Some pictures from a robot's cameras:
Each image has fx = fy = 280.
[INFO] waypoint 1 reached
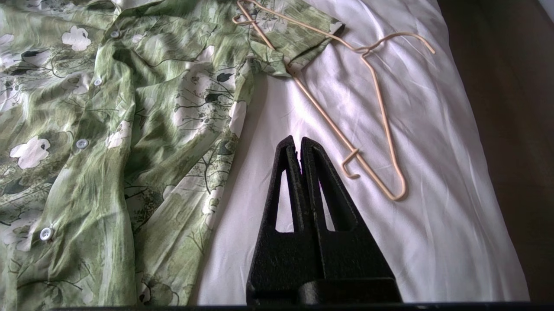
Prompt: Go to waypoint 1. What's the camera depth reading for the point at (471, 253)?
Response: 263 mm

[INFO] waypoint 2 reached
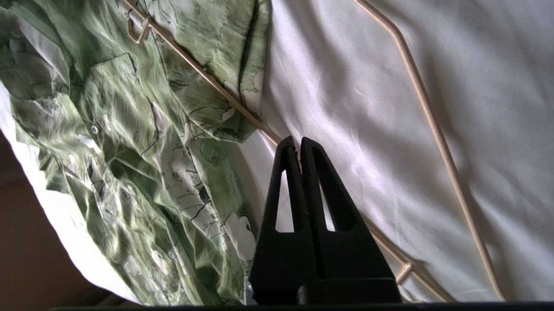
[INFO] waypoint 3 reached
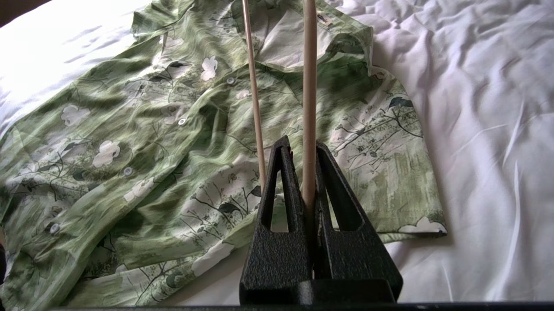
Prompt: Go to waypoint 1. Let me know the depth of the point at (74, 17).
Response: 456 mm

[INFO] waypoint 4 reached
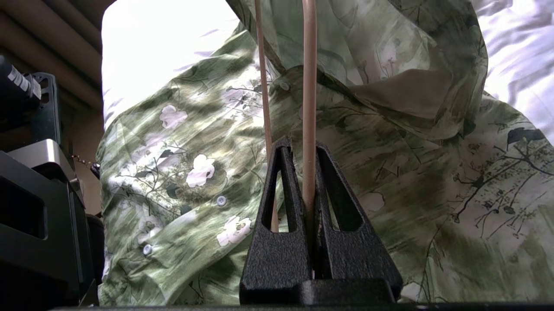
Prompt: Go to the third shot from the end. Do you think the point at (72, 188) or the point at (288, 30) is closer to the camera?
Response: the point at (288, 30)

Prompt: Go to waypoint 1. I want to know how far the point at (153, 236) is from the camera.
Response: 272 mm

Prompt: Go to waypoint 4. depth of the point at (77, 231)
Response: 417 mm

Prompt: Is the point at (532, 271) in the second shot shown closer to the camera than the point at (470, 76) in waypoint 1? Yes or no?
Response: yes

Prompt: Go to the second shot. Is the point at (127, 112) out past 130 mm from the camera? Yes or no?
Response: yes

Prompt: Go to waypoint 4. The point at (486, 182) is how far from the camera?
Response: 275 mm

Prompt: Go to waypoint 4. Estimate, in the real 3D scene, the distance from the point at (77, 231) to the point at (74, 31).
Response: 1284 mm

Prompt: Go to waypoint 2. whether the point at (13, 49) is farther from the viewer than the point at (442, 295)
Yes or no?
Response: yes

